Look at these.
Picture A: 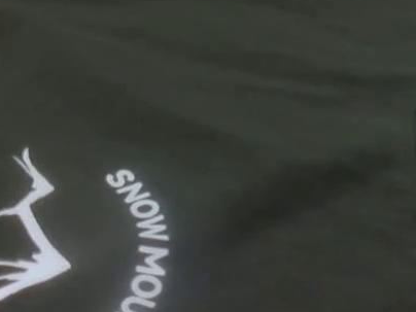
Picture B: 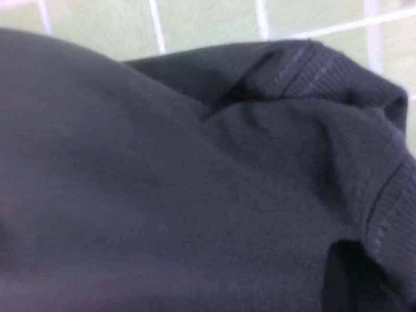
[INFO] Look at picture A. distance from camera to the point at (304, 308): 294 mm
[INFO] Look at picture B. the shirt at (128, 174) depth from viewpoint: 175 mm
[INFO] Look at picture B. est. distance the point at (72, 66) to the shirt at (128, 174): 48 mm
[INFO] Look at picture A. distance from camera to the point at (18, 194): 315 mm
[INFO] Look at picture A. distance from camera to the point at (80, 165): 329 mm
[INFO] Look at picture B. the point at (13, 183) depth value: 173 mm
